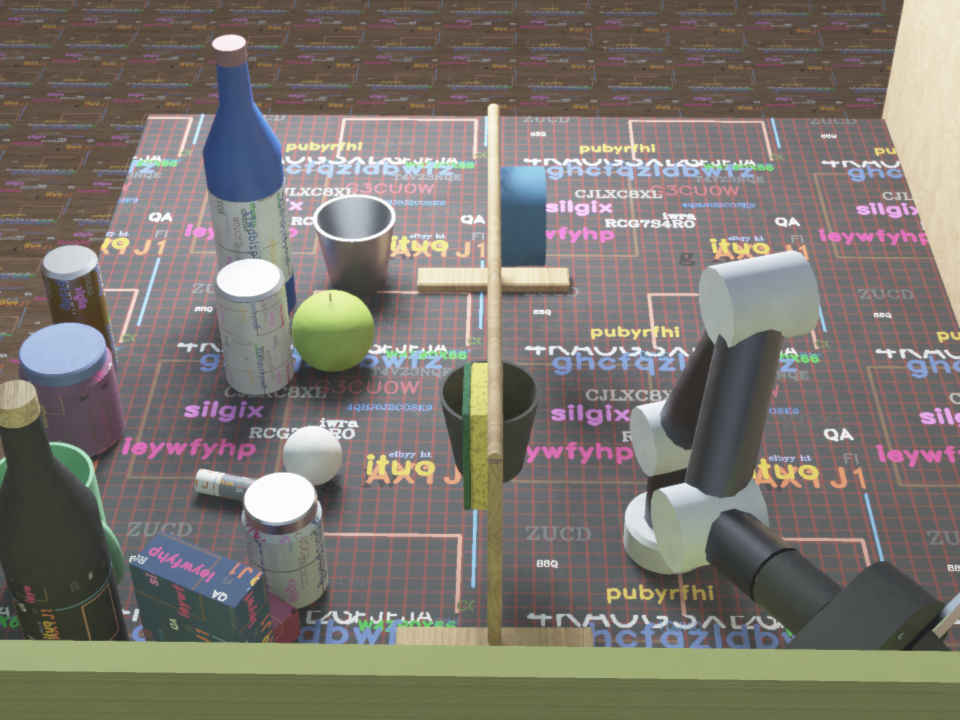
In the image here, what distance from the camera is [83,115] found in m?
3.353

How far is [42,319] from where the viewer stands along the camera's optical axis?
279.6cm

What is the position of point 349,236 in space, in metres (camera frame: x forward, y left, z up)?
(1.628, 0.139, 0.132)

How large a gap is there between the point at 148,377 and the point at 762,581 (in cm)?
74.6

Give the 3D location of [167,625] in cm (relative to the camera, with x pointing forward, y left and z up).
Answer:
(110.6, 22.7, -19.3)

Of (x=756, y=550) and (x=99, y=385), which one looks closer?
(x=756, y=550)

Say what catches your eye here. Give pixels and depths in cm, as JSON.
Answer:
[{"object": "ball", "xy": [312, 454], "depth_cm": 135.3}]

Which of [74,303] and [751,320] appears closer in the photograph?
[751,320]

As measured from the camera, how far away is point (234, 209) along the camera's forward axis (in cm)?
148.1

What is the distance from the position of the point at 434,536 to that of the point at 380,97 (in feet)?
7.238

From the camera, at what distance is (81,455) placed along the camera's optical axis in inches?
49.47

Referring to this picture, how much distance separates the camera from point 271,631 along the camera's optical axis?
111.3cm

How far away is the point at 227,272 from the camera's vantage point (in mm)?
1434

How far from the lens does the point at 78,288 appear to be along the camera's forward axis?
4.670ft

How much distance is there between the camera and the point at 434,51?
3571 millimetres

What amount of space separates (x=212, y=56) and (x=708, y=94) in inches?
45.26

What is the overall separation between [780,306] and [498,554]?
0.300 meters

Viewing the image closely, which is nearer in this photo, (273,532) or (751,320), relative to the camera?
(751,320)
